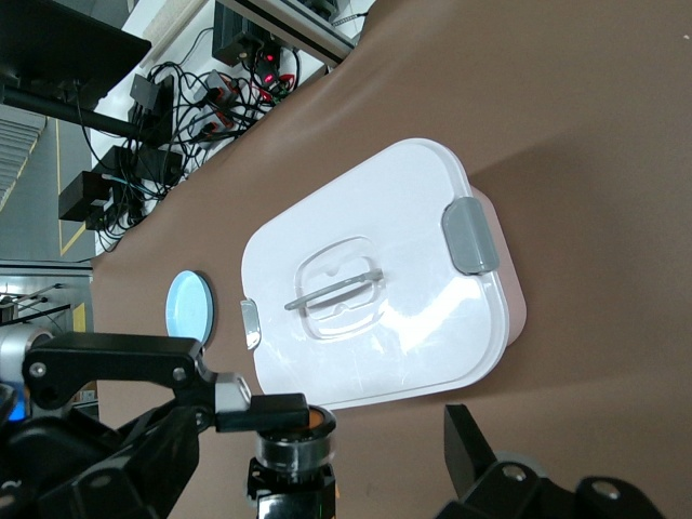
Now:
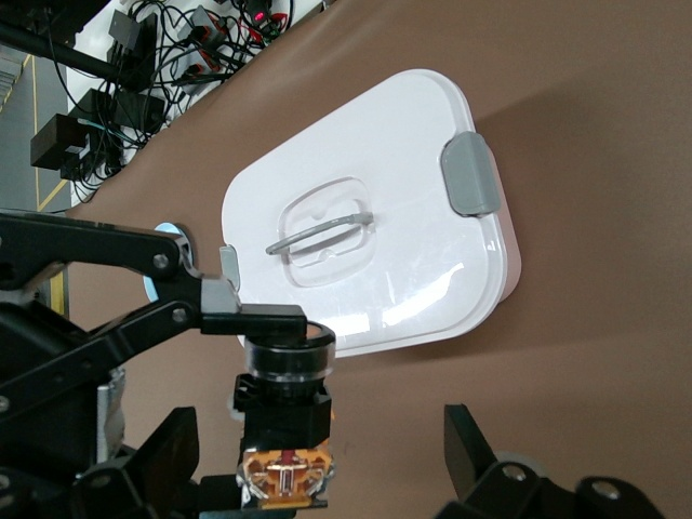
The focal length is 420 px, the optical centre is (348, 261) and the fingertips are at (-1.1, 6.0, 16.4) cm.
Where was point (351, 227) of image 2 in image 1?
[363, 284]
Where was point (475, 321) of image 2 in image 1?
[483, 371]
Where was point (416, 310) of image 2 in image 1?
[427, 363]
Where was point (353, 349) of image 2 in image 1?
[370, 398]
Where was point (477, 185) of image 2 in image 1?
[476, 246]
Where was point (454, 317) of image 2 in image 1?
[463, 368]
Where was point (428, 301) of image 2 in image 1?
[438, 354]
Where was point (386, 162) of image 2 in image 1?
[392, 224]
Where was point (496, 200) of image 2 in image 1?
[495, 259]
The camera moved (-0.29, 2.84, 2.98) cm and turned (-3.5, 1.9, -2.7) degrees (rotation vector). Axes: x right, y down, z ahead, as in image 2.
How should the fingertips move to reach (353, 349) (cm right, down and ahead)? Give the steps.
Same point in image 1: (370, 398)
Lens distortion: small
With the camera's turn undone = (370, 398) rotated by (3.5, -1.9, 2.7) degrees = (350, 371)
Shift in y = 371 − 349 = 22 px
Pixels from centre = 371 − 261 = 110 px
Depth = (focal length × move down − pixels from centre × move ahead) ÷ shift = (420 × 2.84 − 110 × 2.98) ÷ 22 = (1192.8 − 327.8) ÷ 22 = 865 ÷ 22 = 39.3 cm
Right of the camera = (x − centre x) × depth ÷ focal length = (353 − 348) × 39.3 ÷ 420 = 0.5 cm
Down from the camera = (y − centre y) × depth ÷ focal length = (349 − 261) × 39.3 ÷ 420 = 8.2 cm
Offset = (right, down, depth) − fingertips = (0.5, 8.2, 39.3) − (-1.1, 6.0, 16.4) = (1.6, 2.2, 22.9) cm
Is that point where the fingertips would close? no
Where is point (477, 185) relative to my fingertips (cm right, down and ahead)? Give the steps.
Same point in image 1: (476, 246)
Lens distortion: small
With the camera's turn undone = (476, 246) rotated by (3.5, -1.9, 2.7) degrees = (463, 226)
Shift in y = 226 − 185 = 41 px
Pixels from centre = 226 − 261 = -35 px
Depth = (focal length × move down − pixels from centre × move ahead) ÷ shift = (420 × 2.84 − (-35) × 2.98) ÷ 41 = (1192.8 − (-104.3)) ÷ 41 = 1297.1 ÷ 41 = 31.6 cm
Right of the camera = (x − centre x) × depth ÷ focal length = (477 − 348) × 31.6 ÷ 420 = 9.7 cm
Down from the camera = (y − centre y) × depth ÷ focal length = (185 − 261) × 31.6 ÷ 420 = -5.7 cm
Offset = (right, down, depth) − fingertips = (9.7, -5.7, 31.6) − (-1.1, 6.0, 16.4) = (10.8, -11.7, 15.2) cm
Is that point where the fingertips would close? no
